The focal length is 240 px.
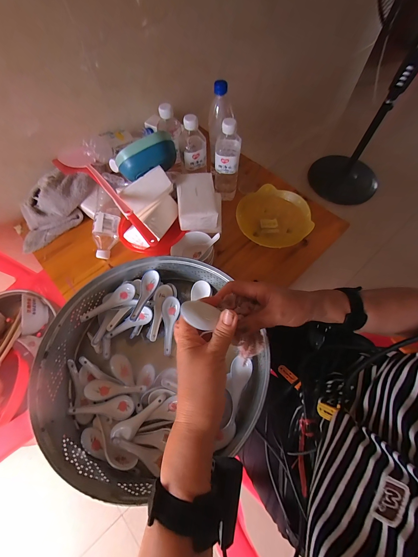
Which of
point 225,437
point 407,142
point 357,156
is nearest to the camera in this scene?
point 225,437

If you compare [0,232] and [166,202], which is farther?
[0,232]

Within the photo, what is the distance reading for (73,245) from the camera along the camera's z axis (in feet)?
2.128

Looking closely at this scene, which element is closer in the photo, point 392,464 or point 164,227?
point 392,464

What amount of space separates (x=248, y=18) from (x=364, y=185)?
1.265 m

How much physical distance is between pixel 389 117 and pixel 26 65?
146.4 cm

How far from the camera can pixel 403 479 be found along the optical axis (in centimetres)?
20.3

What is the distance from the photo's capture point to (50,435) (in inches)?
15.05

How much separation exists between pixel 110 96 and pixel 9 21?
21.8cm

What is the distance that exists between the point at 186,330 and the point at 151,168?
417 mm

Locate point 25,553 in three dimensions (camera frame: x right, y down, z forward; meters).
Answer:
(-0.656, 0.984, 0.846)

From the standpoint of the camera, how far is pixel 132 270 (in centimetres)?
51.4

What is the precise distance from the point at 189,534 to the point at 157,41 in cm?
91.9

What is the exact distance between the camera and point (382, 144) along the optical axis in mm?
1326

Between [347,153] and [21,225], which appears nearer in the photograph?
[21,225]

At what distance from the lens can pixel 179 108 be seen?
0.878 meters

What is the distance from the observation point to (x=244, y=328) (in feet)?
1.004

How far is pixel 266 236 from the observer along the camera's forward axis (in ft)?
1.998

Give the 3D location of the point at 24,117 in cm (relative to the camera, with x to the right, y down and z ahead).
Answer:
(-45.8, -39.9, 58.7)

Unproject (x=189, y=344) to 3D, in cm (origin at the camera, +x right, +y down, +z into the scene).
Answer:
(-2.2, 7.4, 26.7)

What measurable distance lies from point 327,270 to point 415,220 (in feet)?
1.910

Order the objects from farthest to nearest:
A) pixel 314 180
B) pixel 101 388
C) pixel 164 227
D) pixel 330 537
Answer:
pixel 314 180, pixel 164 227, pixel 101 388, pixel 330 537

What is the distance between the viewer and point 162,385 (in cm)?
45.4
